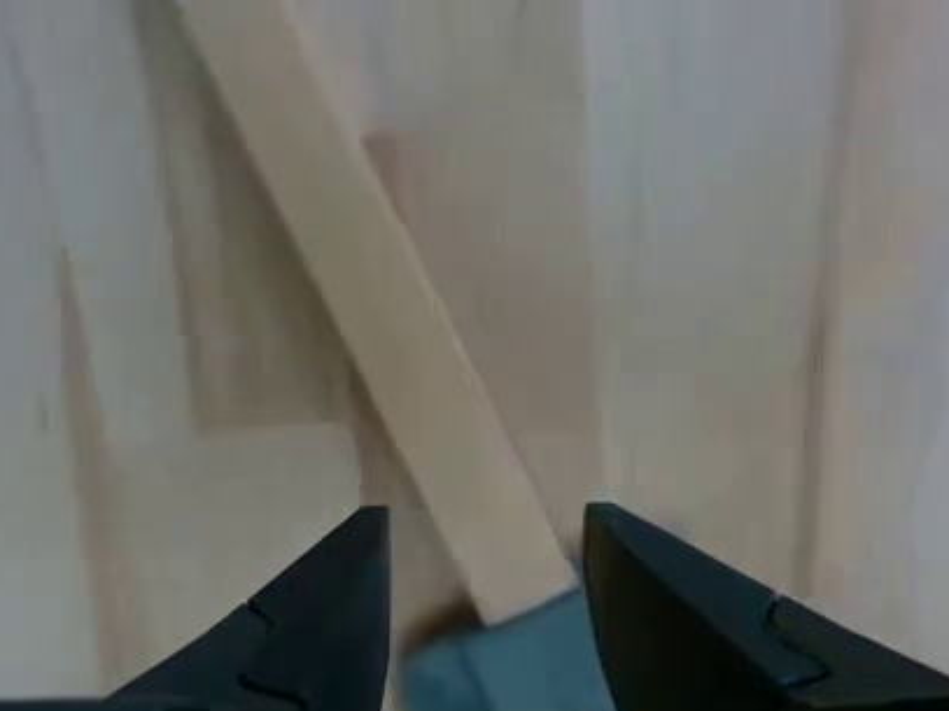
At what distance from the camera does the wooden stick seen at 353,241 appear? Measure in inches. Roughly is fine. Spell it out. five inches
